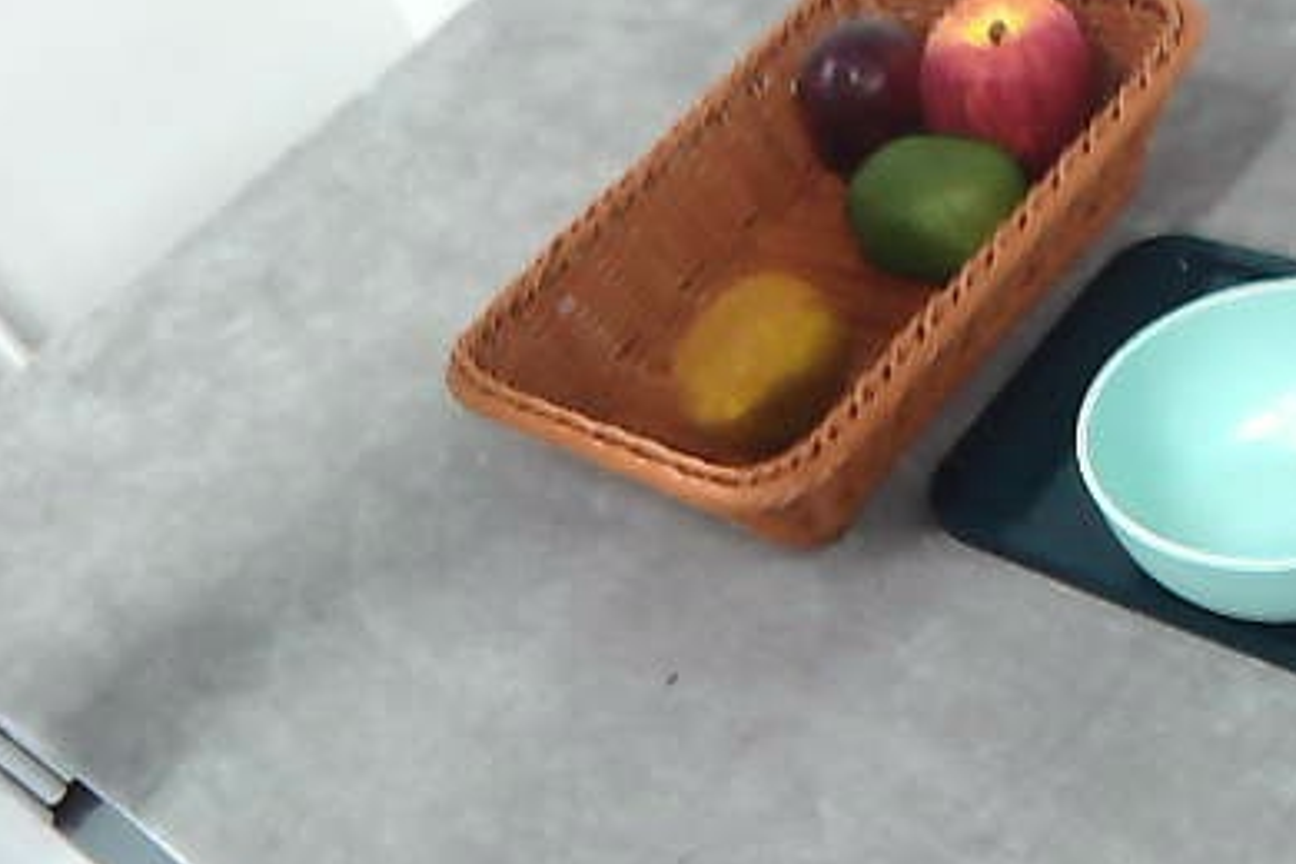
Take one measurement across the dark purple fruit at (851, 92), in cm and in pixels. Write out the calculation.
Real size ≈ 5.6 cm
Edges: (807, 120), (920, 51)
Apparent size = √((920 − 807)² + (120 − 51)²) = 132 px
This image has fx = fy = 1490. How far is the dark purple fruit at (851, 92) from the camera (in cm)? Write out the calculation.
Distance from the camera = focal length × real size / apparent size = 1490 × 5.6 / 132 = 63.2 cm
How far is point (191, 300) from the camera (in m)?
0.799
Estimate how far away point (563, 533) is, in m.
0.601
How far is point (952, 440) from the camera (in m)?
0.569
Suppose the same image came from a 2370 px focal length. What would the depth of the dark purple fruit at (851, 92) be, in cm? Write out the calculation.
Distance from the camera = focal length × real size / apparent size = 2370 × 5.6 / 132 = 100.5 cm
